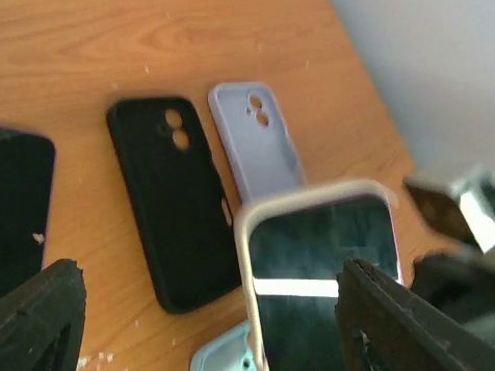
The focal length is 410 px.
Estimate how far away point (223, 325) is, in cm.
28.1
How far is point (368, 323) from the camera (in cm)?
7.7
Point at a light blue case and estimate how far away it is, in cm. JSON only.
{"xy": [224, 362], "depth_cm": 26.8}
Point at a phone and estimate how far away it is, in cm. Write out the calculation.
Pixel: (180, 206)
Endpoints: (149, 98), (206, 302)
Span in the image = sqrt((206 - 149)**2 + (302 - 98)**2) = 212 px
Real span ~ 15.1 cm
Distance from the camera = focal length * real span / span in the image = 410 * 15.1 / 212 = 29.2 cm
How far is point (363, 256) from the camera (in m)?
0.19
